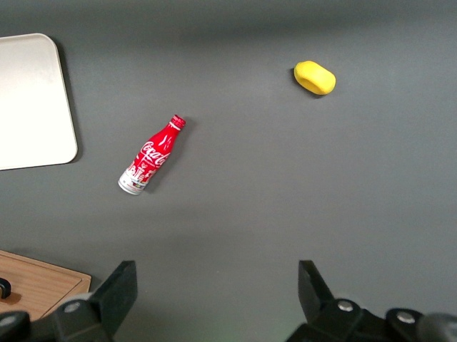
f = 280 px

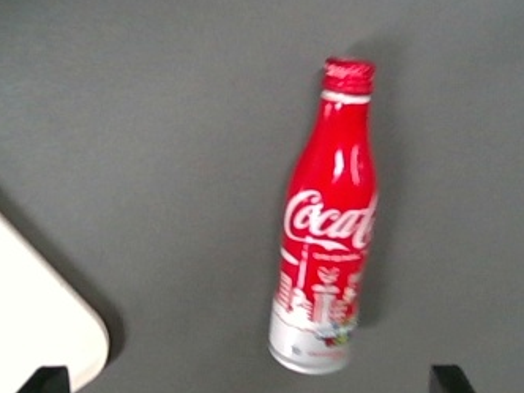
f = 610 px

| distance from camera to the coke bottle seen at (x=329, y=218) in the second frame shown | 328 mm |
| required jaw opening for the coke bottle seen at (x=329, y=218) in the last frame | 50 mm |
